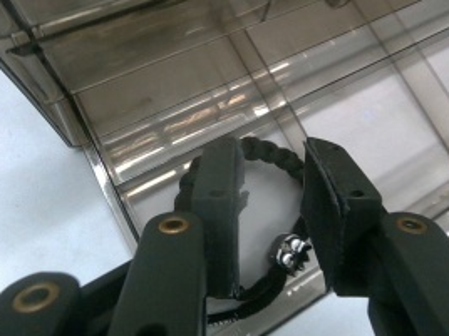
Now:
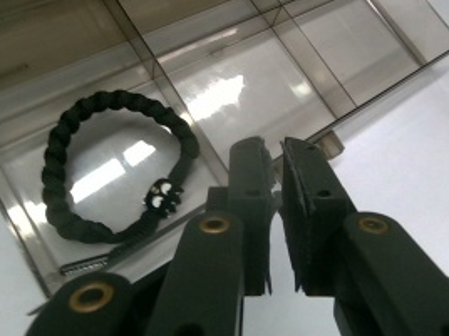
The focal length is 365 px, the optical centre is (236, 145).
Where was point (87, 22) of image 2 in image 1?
[208, 52]
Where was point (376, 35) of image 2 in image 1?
out of view
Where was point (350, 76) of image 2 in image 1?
out of view
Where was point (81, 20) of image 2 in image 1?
[201, 50]
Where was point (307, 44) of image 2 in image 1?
[430, 81]
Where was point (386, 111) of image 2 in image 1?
out of view
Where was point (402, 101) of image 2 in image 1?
out of view
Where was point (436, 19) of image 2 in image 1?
out of view
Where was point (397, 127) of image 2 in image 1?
out of view
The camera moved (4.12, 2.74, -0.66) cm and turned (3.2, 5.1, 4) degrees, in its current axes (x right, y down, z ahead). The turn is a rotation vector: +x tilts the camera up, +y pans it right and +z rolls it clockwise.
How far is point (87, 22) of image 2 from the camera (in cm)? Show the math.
Same point in image 1: (208, 52)
Lens distortion: small
With the camera's turn undone = (208, 52) rotated by (-3.2, -5.1, -4) degrees = (170, 76)
Shift in x = 170 - 87 = 83 px
Pixels from centre = 170 - 236 = -66 px
Depth = (focal length * move right - pixels from centre * move ahead) / shift = (365 * 4.12 - (-66) * (-0.66)) / 83 = (1503.8 - 43.56) / 83 = 1460.24 / 83 = 17.6 cm
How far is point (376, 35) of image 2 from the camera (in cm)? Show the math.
Same point in image 1: out of view, so can't triangulate
Depth: about 21.8 cm
